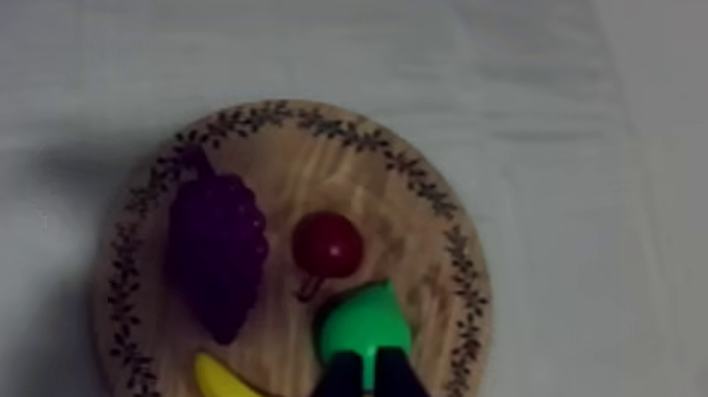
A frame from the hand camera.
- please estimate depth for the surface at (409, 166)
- Approximately 47.2 cm.
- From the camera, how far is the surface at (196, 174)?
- Approximately 40.6 cm.
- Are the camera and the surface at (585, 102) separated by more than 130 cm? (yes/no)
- No.
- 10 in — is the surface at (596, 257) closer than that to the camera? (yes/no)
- No.
